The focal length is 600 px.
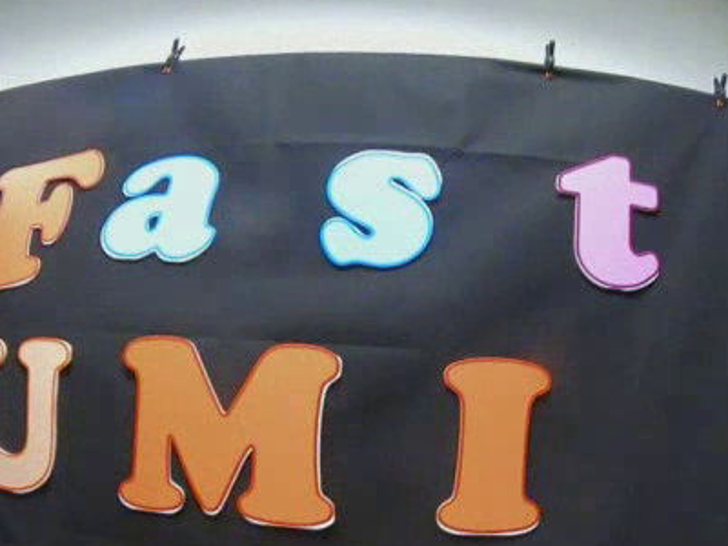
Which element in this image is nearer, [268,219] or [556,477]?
[556,477]

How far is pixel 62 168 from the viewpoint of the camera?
3.548 ft

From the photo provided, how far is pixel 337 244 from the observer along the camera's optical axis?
3.070 feet

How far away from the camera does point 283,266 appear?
0.93 metres

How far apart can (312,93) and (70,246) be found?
1.799 ft

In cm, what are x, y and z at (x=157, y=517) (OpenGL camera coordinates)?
(-34.0, -39.9, -78.9)

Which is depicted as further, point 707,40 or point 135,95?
point 707,40

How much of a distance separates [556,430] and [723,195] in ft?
2.08

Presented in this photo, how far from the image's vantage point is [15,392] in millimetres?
887

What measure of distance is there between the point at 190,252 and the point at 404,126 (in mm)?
449

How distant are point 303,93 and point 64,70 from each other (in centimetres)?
76.3

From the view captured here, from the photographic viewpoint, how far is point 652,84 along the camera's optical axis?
1.09 m

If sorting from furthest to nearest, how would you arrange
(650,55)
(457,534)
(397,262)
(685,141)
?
(650,55) > (685,141) > (397,262) > (457,534)

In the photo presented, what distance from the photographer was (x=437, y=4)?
1.91 m

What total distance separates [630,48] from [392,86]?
1.28 meters

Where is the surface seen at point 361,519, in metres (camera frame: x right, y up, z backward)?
(-0.016, -0.402, -0.781)

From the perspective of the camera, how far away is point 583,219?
95.1 cm

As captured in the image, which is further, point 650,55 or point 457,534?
point 650,55

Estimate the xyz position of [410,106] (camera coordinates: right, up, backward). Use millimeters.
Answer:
(72, 361, -1068)

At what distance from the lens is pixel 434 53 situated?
3.766 feet

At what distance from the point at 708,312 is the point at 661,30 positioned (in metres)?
1.63

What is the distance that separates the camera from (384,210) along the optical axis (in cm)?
95.8

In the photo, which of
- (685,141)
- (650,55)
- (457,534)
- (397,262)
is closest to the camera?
(457,534)
